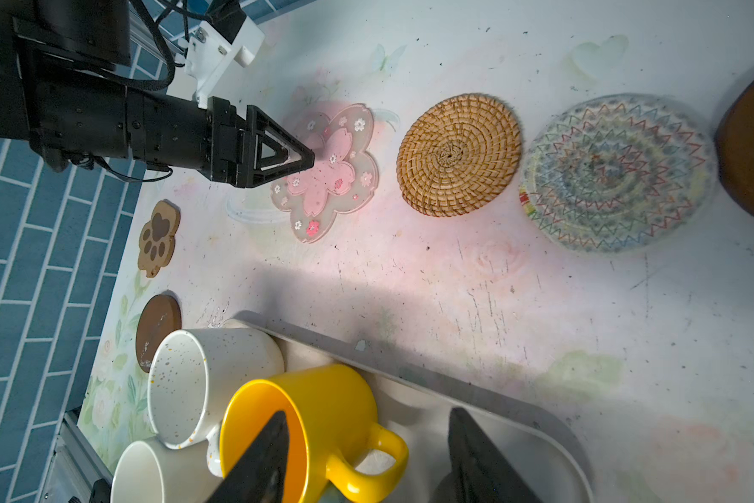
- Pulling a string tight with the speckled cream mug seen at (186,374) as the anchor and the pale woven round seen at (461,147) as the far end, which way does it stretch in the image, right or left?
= right
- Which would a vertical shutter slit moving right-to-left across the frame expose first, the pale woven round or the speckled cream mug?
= the pale woven round
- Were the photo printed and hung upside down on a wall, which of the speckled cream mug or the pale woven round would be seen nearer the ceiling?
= the speckled cream mug
